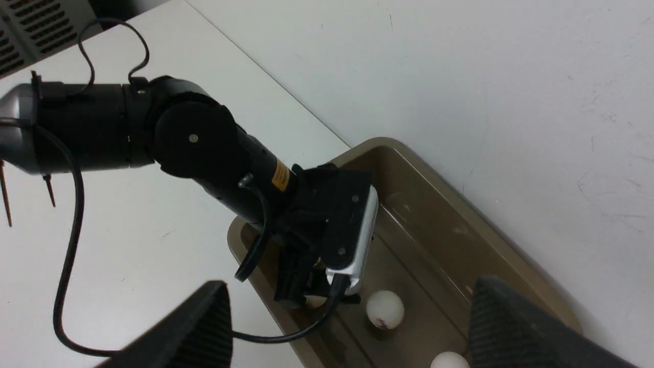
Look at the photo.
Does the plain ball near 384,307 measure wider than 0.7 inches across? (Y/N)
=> Y
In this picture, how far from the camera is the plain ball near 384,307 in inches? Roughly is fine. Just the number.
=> 20
